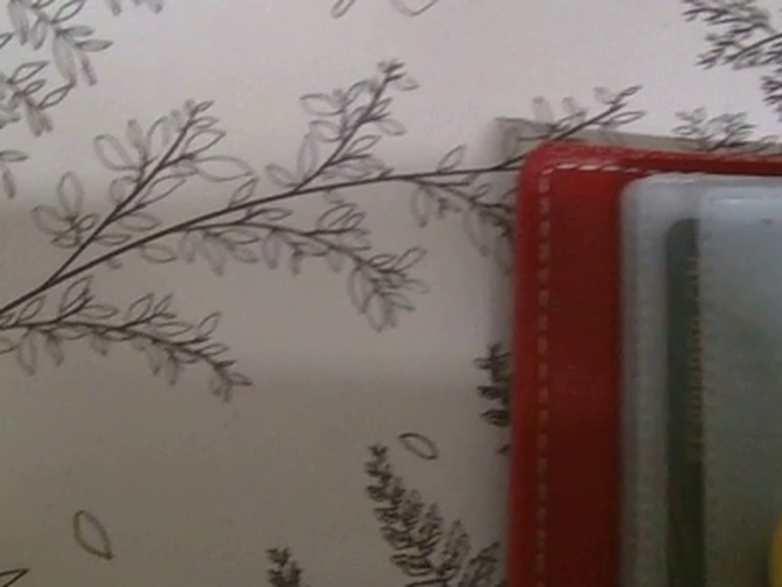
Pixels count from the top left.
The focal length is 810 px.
how far ahead of the gripper tips is the fern-like sprig located at <457, 581> along its axis
=> Around 0.2 inches to go.
which direction should the robot hand go, and how much, to face the fern-like sprig located at <457, 581> straight on
=> 0.4 inches to the right and 0.5 inches down.
